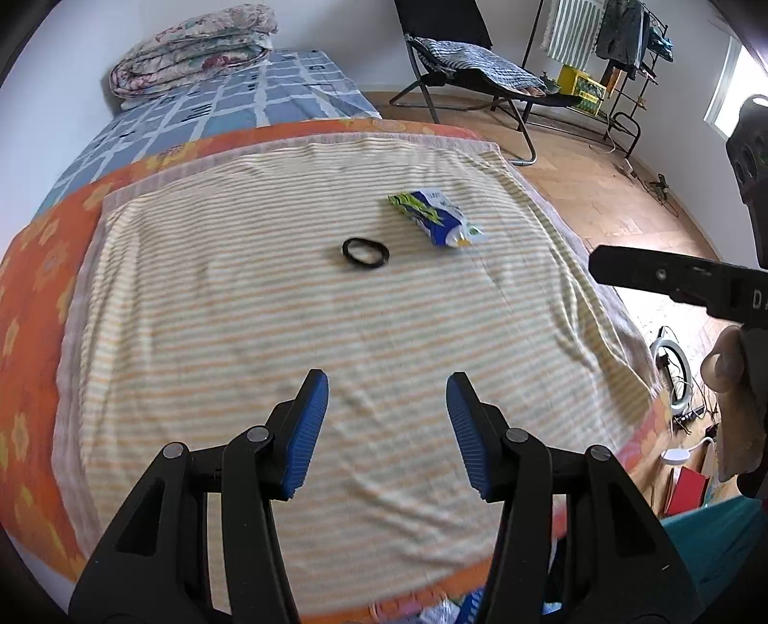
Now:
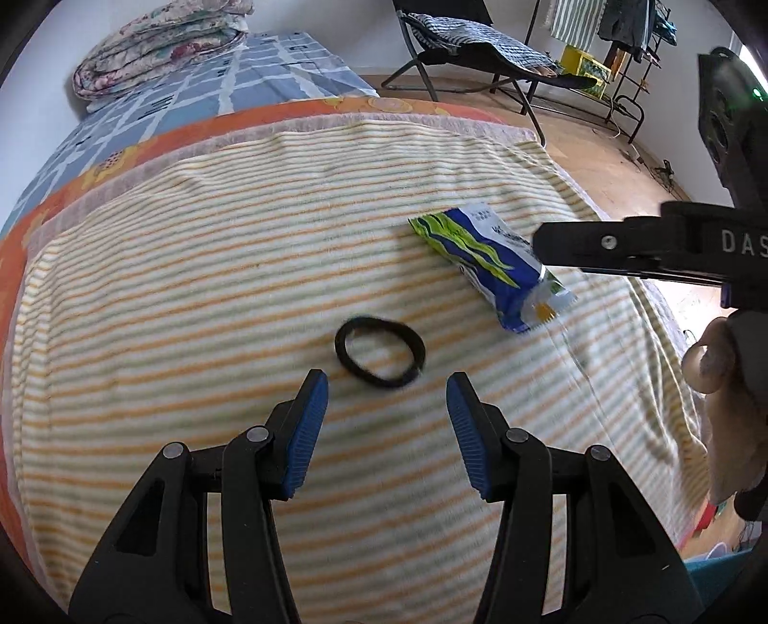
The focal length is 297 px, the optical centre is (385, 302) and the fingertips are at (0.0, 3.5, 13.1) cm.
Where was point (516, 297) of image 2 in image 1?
[443, 233]
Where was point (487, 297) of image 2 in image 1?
[428, 233]
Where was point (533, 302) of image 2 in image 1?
[454, 236]
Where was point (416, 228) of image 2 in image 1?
[392, 200]
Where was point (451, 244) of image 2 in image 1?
[411, 208]
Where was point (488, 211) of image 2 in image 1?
[439, 193]
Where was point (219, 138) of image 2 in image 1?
[267, 143]
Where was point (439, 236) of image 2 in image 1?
[404, 204]
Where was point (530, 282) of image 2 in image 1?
[452, 225]
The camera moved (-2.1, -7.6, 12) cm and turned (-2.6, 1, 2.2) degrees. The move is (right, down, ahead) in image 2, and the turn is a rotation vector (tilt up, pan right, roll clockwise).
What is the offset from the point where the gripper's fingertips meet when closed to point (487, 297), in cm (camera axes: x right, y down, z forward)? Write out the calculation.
Same point in image 1: (428, 233)
Lens distortion: small
Without the rotation = (428, 233) rotated by (2.6, -1, -2.2) degrees = (420, 217)
Disparity in y = 217 - 297 = -80 px
Pixels from centre = 217 - 302 = -85 px
Depth = (focal length * move down - pixels from centre * move ahead) / disparity = (297 * (-7.6) - (-85) * 12) / (-80) = (-2257.2 - (-1020)) / (-80) = -1237.2 / (-80) = 15.5 cm
Right of the camera ~ 5.6 cm
Down from the camera ~ -0.3 cm
Offset = (right, down, depth) - fingertips = (5.6, -0.3, 15.5) - (0.0, 3.5, 13.1) = (5.6, -3.8, 2.4) cm
Between the fingers? no
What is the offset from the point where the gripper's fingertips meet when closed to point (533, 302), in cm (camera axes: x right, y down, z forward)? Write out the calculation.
Same point in image 1: (454, 236)
Lens distortion: too large to triangulate
Depth by eye ~ 14.2 cm
Right of the camera ~ 7.7 cm
Down from the camera ~ 0.0 cm
Offset = (right, down, depth) - fingertips = (7.7, 0.0, 14.2) - (0.0, 3.5, 13.1) = (7.7, -3.5, 1.1) cm
Between the fingers? no
